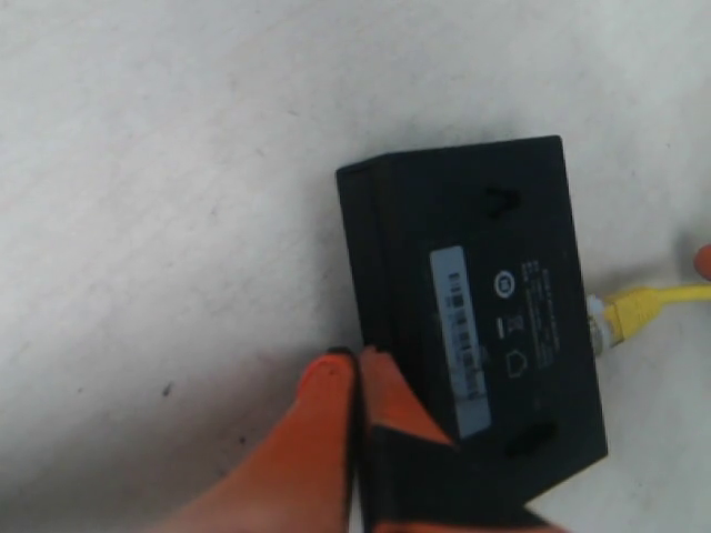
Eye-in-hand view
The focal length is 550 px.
Q1. How far is pixel (493,79) beyond pixel (242,32) as seen from the camera, in cm?
A1. 4.1

Q2. Using depth, how far is pixel (259,176) from pixel (599,478), in cm?
A2. 15.0

Q3. Roughly how far is pixel (54,421) from pixel (242,32) in the actual scene, in cm?
A3. 8.8

Q4. How far apart, point to point, are pixel (493,79) and pixel (456,273), in cm?
A4. 7.4

Q5. Depth estimate for pixel (599,478), please. In cm, please.
A5. 18.2

Q6. what depth is pixel (259,176) at
In cm, please.
A6. 12.3

Q7. Does pixel (709,339) appear deeper in the image than pixel (456,273)? True or false?
A7. True

Q8. Along the viewing direction, how far away is pixel (54,421), in cm?
A8. 10.0

